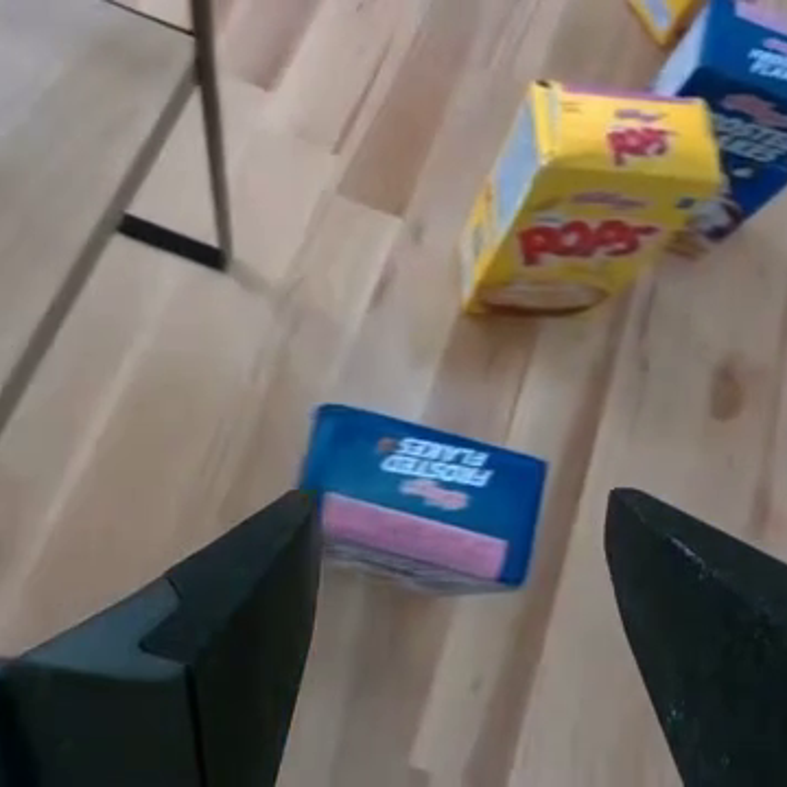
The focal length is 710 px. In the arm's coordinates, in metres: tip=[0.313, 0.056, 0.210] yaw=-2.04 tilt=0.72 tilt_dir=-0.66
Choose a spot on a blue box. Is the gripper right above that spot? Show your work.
Blue box: at (431, 495)
Where the gripper would land: (356, 614)
Offset right in the image ≈ 0.011 m
Offset up in the image ≈ 0.026 m
Image right, in the arm's axes = (cos(yaw), sin(yaw)) = (cos(-2.04), sin(-2.04)) = (-0.452, -0.892)
Image up, in the arm's axes = (-sin(yaw), cos(yaw)) = (0.892, -0.452)
Move = offset right * image right + offset up * image up = 0.011 * (-0.452, -0.892) + 0.026 * (0.892, -0.452) = (0.018, -0.022) m
New position = tip + move = (0.313, 0.056) + (0.018, -0.022) = (0.331, 0.034) m
Distance to move = sqrt(0.018^2 + (-0.022)^2) = 0.028 m
Lined up (within 0.02 m)? 0.028 >= 0.02, so no
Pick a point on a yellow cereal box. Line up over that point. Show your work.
Yellow cereal box: at (606, 171)
Where the gripper would land: (356, 614)
Offset right in the image ≈ 0.079 m
Offset up in the image ≈ 0.150 m
Image right, in the arm's axes = (cos(yaw), sin(yaw)) = (cos(-2.04), sin(-2.04)) = (-0.452, -0.892)
Image up, in the arm's axes = (-sin(yaw), cos(yaw)) = (0.892, -0.452)
Move = offset right * image right + offset up * image up = 0.079 * (-0.452, -0.892) + 0.150 * (0.892, -0.452) = (0.098, -0.138) m
New position = tip + move = (0.313, 0.056) + (0.098, -0.138) = (0.411, -0.082) m
Distance to move = sqrt(0.098^2 + (-0.138)^2) = 0.169 m
Lined up before moving (within 0.02 m)? 0.169 >= 0.02, so no
